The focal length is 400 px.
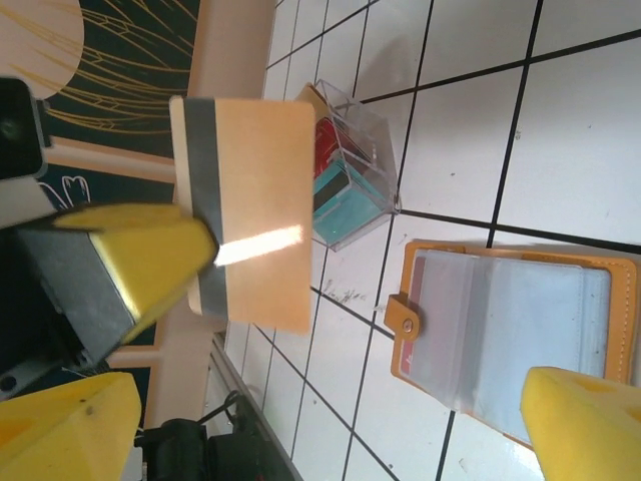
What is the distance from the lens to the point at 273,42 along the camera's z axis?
2.107 ft

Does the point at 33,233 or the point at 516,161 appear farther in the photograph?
the point at 516,161

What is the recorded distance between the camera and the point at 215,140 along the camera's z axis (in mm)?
137

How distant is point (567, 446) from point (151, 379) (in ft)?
2.611

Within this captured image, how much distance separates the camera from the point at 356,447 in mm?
345

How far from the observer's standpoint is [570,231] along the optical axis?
0.666 ft

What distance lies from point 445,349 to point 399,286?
0.077 m

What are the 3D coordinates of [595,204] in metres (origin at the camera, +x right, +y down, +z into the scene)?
(0.136, -0.020, 0.193)

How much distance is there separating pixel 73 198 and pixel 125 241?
0.603 metres

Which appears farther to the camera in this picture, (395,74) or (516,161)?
(395,74)

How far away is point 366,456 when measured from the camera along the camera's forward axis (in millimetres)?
332

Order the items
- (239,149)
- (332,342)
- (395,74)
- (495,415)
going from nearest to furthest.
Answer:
1. (239,149)
2. (495,415)
3. (395,74)
4. (332,342)

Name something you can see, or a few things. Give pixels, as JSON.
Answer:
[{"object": "clear plastic box", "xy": [347, 181]}]

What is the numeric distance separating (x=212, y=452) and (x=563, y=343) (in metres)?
0.431

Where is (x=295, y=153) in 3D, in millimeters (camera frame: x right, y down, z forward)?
(-8, -30, 130)

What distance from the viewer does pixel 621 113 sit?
0.187m

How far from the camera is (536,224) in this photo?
0.720 feet

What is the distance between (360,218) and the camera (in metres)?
0.352
